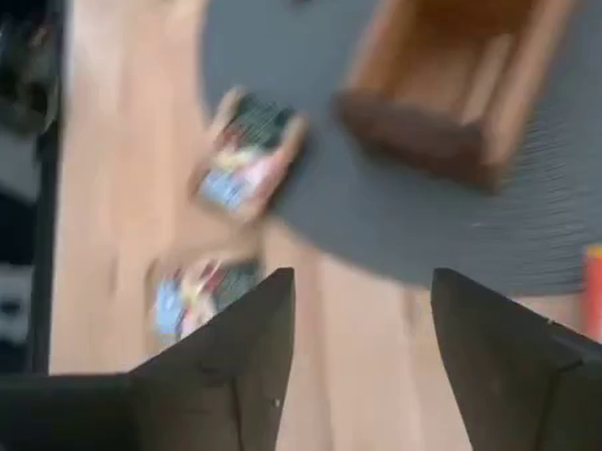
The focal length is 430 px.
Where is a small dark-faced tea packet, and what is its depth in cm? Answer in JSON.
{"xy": [257, 131], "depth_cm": 26.2}
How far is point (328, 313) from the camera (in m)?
0.232
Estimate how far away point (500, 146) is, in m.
0.184
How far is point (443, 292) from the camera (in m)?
0.099
